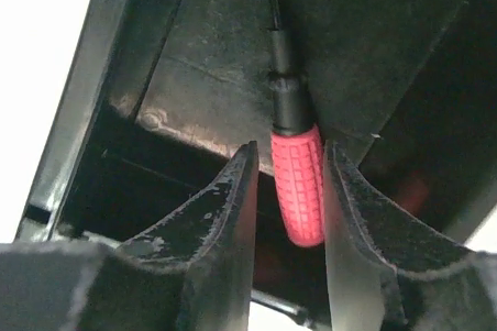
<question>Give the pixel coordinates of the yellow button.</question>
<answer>This image doesn't seem to have a yellow button in it.</answer>
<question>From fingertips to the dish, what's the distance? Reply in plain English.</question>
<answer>This photo doesn't show any dish.</answer>
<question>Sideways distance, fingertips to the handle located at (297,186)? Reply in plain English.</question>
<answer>Approximately 0.2 centimeters to the right.</answer>
